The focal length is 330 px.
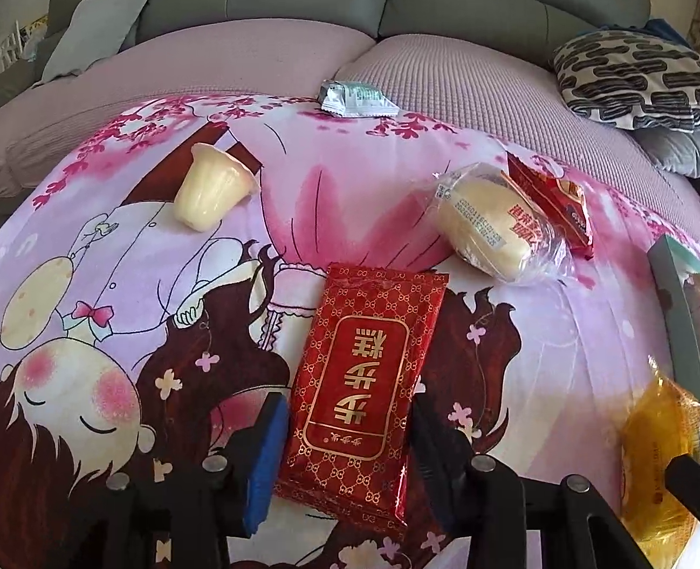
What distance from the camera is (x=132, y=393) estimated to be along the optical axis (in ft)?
0.404

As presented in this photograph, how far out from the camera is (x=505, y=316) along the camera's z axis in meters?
0.163

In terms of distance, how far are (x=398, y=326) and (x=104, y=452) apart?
14.5cm

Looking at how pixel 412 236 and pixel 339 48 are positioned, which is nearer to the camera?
pixel 412 236

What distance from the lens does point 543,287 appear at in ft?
0.584

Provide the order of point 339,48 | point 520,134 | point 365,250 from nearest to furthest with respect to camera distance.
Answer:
point 365,250
point 520,134
point 339,48

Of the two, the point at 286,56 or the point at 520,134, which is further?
the point at 286,56

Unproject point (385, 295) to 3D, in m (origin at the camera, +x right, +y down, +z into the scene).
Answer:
(0.015, 0.005, 0.140)

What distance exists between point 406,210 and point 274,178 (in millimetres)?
87

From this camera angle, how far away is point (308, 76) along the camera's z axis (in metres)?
0.408

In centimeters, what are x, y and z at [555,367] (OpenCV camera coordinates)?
(11.0, 4.1, 14.8)

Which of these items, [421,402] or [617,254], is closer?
[421,402]

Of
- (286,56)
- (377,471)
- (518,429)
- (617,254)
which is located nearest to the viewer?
(377,471)

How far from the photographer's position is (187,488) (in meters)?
0.062

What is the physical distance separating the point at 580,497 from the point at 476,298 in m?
0.123

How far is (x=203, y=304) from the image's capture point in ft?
0.489

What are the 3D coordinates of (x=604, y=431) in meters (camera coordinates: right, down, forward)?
(0.139, 0.075, 0.127)

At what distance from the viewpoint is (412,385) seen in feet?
0.379

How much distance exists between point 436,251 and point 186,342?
0.465 feet

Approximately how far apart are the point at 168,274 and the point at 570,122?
1.616 ft

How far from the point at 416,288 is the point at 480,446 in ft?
0.248

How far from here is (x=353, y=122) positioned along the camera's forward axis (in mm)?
266

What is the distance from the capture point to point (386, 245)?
0.606ft
